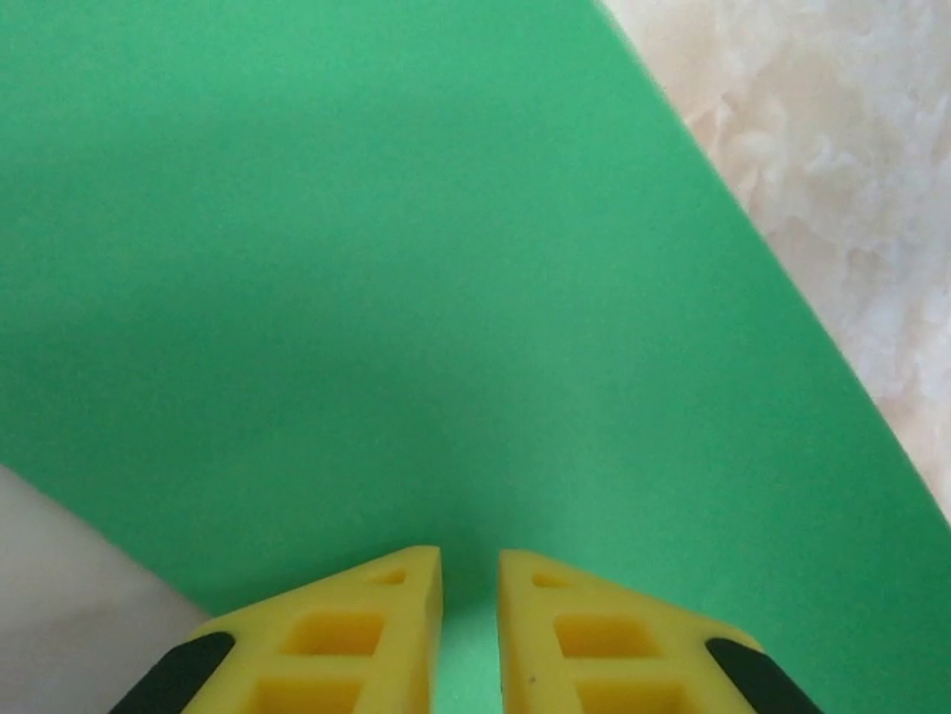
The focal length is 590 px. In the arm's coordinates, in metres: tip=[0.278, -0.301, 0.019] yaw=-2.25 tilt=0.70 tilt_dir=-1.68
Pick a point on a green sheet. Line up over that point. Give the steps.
Green sheet: at (372, 275)
Spot straight below the gripper: (459, 567)
Offset right in the image ≈ -0.013 m
Offset up in the image ≈ 0.047 m
Image right, in the arm's axes = (cos(yaw), sin(yaw)) = (cos(-2.25), sin(-2.25)) = (-0.628, -0.778)
Image up, in the arm's axes = (-sin(yaw), cos(yaw)) = (0.778, -0.628)
Move = offset right × image right + offset up × image up = -0.013 × (-0.628, -0.778) + 0.047 × (0.778, -0.628) = (0.045, -0.019) m
Target = tip + move = (0.278, -0.301) + (0.045, -0.019) = (0.323, -0.320) m
Distance to move = √(0.045² + (-0.019)²) = 0.049 m
Lined up before moving (within 0.02 m)? 0.049 ≥ 0.02, so no
